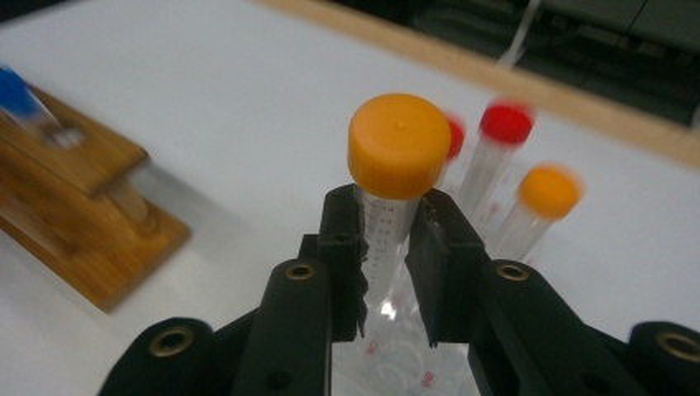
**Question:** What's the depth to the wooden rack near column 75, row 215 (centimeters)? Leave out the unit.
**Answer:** 24.1

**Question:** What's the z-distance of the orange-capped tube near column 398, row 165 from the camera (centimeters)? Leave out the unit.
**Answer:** 5.7

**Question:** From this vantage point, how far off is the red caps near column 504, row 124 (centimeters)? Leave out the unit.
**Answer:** 14.9

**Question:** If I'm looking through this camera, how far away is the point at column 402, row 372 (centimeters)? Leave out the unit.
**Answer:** 14.1

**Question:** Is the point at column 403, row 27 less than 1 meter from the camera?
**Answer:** no

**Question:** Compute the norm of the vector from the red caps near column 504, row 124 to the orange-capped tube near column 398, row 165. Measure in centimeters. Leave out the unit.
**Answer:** 11.2

